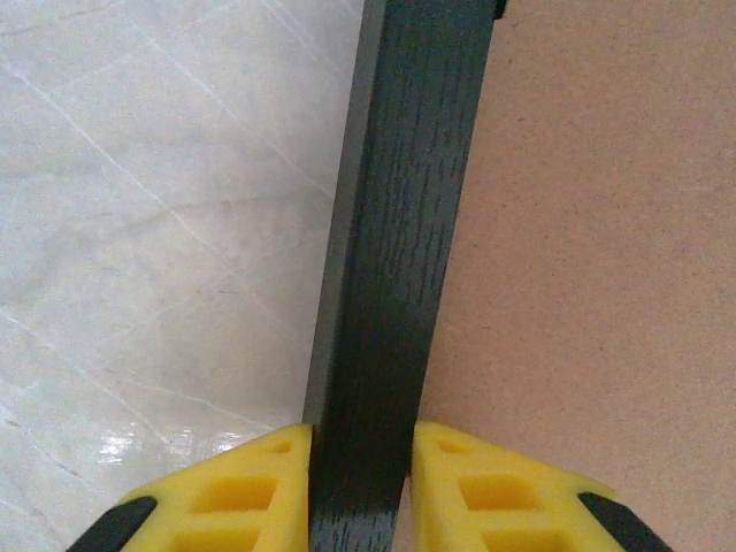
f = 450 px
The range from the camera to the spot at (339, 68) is 0.093 meters.
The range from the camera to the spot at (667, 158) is 0.115 meters.
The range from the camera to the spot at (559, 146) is 0.108 meters.
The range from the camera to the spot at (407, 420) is 0.086 meters.
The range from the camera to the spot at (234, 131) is 0.092 meters.
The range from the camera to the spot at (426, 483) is 0.069 meters.
